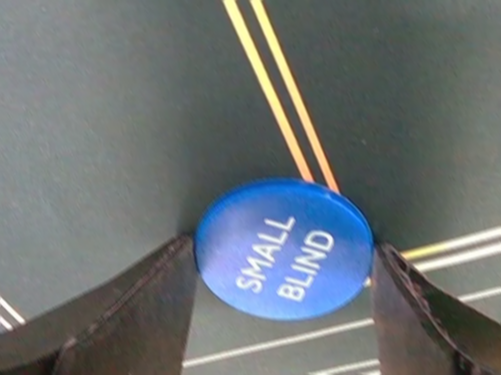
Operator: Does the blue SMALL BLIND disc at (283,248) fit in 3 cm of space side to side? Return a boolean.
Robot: False
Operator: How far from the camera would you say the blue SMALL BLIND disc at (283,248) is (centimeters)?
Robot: Around 14.4 cm
